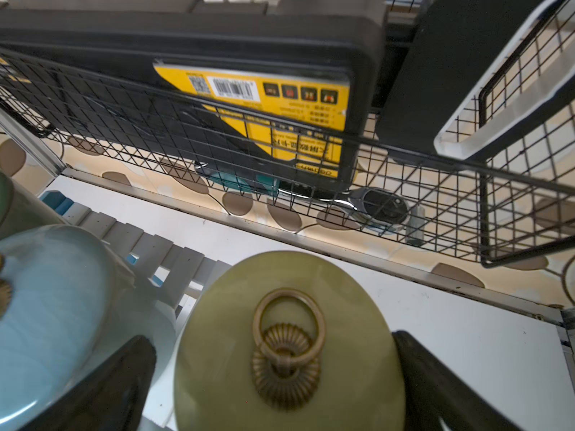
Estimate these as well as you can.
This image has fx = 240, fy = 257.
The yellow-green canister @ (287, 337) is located 3 centimeters from the end effector's fingertips.
